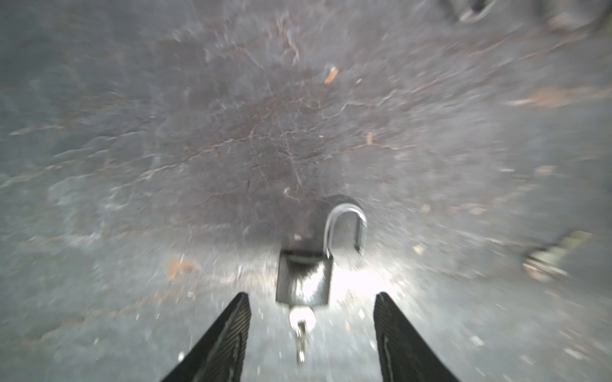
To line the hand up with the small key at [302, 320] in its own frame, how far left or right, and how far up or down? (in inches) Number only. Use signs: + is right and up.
(-0.1, -1.9)
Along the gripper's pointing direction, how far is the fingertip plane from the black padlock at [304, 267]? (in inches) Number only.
1.2
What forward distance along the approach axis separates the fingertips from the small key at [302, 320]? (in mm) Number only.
26
